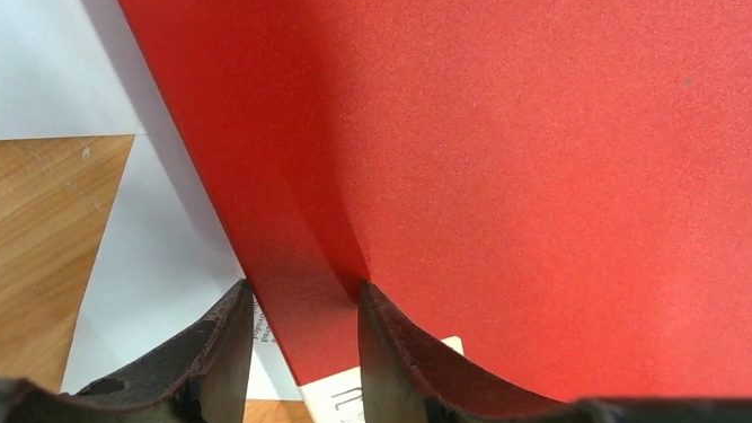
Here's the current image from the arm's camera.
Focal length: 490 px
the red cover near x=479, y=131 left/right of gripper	right
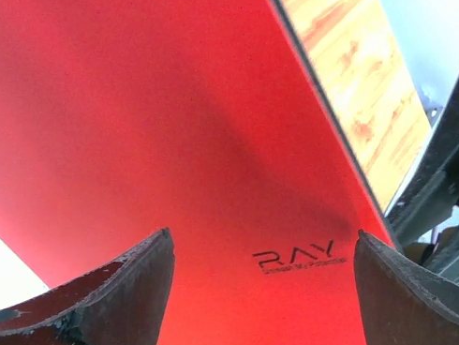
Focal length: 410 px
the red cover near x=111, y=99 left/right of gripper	left
